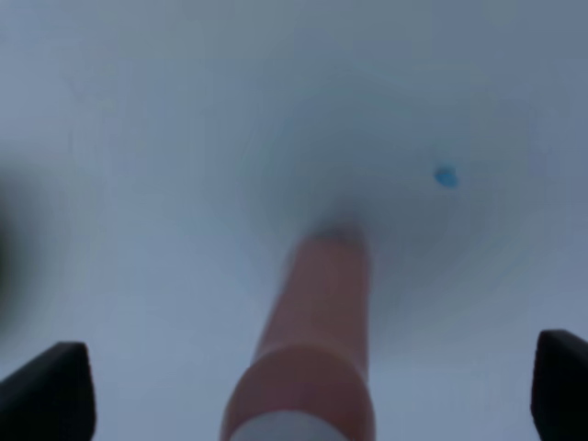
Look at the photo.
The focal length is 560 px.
<question>What depth does the camera see point x=457, y=369 at (cm)?</question>
<answer>21.0</answer>
<question>In this picture, how far from the camera is point x=250, y=263 (cm)?</question>
<answer>20.5</answer>
<question>please estimate depth for point x=332, y=104
(Unit: cm)</question>
<answer>19.0</answer>
<question>Can you tell how far point x=278, y=110 is from the camera (cm)?</question>
<answer>19.1</answer>
<question>Could you estimate how far point x=215, y=282 is from the camera (cm)?</question>
<answer>20.8</answer>
